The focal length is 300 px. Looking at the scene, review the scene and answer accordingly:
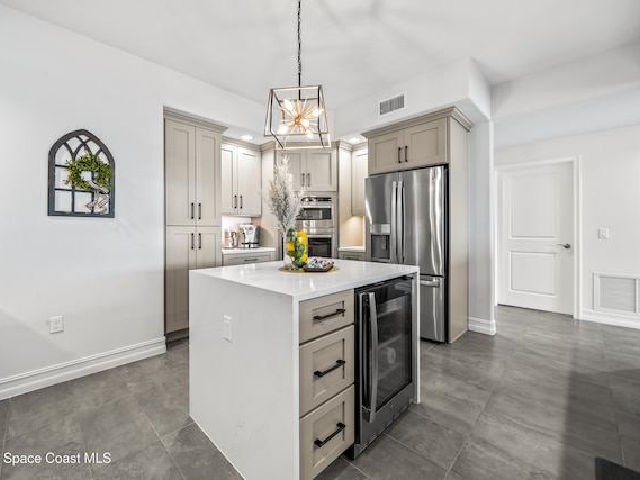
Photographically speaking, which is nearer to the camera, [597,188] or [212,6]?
[212,6]

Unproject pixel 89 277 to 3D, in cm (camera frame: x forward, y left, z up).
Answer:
(247, 191, -31)

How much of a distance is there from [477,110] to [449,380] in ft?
8.49

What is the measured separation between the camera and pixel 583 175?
3850 millimetres

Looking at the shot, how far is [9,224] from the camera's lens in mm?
2110

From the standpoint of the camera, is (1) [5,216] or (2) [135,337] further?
(2) [135,337]

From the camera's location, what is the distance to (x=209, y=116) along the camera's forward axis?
130 inches

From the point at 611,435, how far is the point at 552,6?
283cm

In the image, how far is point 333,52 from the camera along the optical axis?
9.02 ft

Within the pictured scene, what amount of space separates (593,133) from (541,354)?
9.57 ft

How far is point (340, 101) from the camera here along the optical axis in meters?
3.80

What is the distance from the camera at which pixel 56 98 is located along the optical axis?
2.31 m

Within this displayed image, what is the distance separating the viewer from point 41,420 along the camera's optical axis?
184 centimetres

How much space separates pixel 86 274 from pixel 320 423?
2.28 metres

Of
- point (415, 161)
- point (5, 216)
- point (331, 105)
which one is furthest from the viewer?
point (331, 105)

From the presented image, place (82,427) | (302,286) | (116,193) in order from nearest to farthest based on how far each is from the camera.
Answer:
(302,286) → (82,427) → (116,193)

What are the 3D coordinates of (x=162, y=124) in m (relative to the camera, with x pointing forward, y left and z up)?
(2.91, 1.54, 1.13)

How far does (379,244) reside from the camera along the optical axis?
3.52 metres

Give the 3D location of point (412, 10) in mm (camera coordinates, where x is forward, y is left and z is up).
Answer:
(2211, -679, 1691)

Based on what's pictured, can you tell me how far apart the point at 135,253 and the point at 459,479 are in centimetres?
287

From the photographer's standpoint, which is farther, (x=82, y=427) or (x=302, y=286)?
(x=82, y=427)

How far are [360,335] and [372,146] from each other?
8.87ft

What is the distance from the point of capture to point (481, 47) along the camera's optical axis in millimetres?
2659
